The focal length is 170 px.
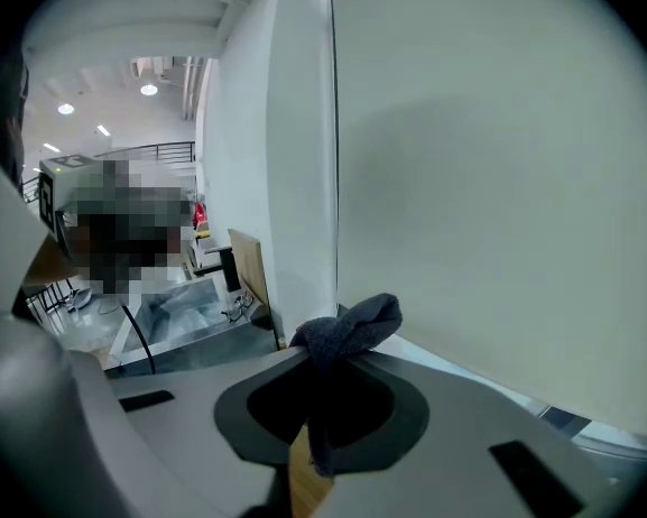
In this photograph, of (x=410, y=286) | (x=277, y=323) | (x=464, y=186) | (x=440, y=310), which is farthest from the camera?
(x=277, y=323)

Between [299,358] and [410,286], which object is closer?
[299,358]

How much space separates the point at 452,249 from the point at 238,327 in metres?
0.56

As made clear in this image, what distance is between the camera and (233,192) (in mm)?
713

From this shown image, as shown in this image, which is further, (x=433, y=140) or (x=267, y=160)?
(x=267, y=160)

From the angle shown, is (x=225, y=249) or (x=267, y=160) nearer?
(x=267, y=160)

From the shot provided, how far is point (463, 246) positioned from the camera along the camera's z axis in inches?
10.79

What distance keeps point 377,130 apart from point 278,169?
0.906ft

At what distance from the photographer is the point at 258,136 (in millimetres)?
403

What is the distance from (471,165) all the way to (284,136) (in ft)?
1.46

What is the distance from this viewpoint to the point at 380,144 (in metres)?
0.37

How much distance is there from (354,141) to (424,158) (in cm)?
21.4

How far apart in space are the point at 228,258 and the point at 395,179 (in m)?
0.60

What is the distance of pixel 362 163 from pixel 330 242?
0.904ft

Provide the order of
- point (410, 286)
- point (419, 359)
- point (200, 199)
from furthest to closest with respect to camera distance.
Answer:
point (200, 199) → point (419, 359) → point (410, 286)

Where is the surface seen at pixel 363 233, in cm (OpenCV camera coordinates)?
(11.5, -7.3, 47.1)

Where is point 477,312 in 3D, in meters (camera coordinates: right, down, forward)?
(0.315, 0.107, 0.263)

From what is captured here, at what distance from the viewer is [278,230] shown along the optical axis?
45.5 cm

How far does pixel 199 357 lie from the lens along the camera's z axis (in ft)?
1.17

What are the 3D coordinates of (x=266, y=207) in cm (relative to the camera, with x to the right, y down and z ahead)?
(-15.3, -13.7, 43.3)

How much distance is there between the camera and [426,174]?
0.30 metres

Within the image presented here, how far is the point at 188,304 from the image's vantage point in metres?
0.69

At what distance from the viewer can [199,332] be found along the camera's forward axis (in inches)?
15.09
